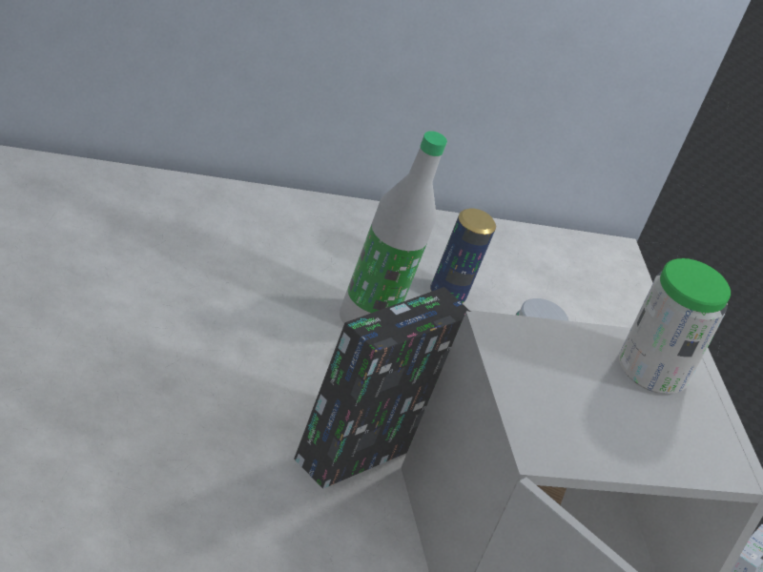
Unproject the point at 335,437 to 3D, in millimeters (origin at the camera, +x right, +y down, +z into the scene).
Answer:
(-54, 177, 2433)

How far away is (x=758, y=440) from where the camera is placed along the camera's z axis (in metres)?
4.267

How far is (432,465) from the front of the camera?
2445mm

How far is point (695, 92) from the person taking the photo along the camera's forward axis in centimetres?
295.5

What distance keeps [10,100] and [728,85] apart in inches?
117.98

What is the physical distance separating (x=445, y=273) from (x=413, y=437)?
328 millimetres

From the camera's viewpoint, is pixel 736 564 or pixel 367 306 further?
pixel 367 306

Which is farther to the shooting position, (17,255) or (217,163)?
(217,163)

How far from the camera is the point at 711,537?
2395mm

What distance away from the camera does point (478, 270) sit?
110.69 inches

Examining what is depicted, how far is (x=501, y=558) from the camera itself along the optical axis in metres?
2.243

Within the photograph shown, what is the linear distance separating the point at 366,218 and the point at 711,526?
768mm

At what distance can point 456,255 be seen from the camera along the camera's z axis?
2782 millimetres

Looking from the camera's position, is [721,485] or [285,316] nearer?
[721,485]

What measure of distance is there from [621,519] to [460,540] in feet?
1.029

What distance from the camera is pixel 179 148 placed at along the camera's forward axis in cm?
287.8

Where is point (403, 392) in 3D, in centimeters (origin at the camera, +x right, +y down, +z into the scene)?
(2.7, 12.6, 245.5)
